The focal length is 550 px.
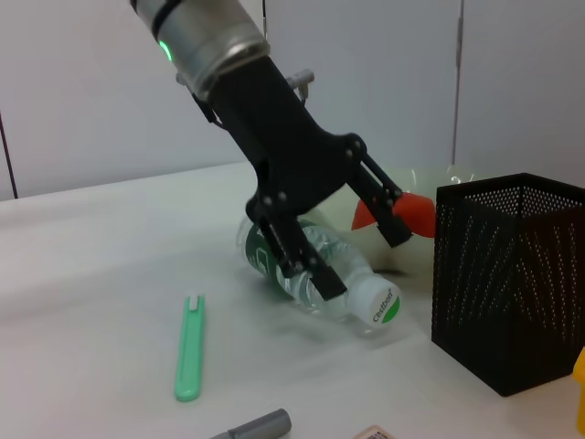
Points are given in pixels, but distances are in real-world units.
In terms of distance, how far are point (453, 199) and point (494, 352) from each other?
0.303ft

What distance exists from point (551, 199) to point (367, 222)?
0.154 meters

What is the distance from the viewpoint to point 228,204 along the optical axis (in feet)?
2.316

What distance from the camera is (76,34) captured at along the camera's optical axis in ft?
2.520

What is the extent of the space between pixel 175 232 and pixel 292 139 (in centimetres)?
32.7

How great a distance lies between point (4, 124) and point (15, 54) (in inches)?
3.77

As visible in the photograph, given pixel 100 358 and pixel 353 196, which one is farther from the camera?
pixel 353 196

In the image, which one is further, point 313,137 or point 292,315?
point 292,315

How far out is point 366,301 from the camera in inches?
14.31

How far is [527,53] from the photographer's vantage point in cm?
52.2

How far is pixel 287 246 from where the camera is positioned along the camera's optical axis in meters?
0.331

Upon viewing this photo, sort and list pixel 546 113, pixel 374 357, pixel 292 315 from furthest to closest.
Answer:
pixel 546 113 → pixel 292 315 → pixel 374 357

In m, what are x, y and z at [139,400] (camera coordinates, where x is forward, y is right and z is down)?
(0.335, -0.095, 0.107)

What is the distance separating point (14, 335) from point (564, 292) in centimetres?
37.6

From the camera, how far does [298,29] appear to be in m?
0.819

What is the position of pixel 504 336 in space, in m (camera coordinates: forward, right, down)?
(0.316, 0.116, 0.065)

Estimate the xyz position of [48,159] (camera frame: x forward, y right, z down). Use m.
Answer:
(0.802, -0.358, -0.088)

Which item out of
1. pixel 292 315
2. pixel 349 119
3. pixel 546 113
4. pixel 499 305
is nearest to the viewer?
pixel 499 305

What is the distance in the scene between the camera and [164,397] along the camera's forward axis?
0.337m

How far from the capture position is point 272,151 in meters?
0.320

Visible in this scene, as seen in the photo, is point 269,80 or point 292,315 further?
point 292,315

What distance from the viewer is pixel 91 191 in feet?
2.575

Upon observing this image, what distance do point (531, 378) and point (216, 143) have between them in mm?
676
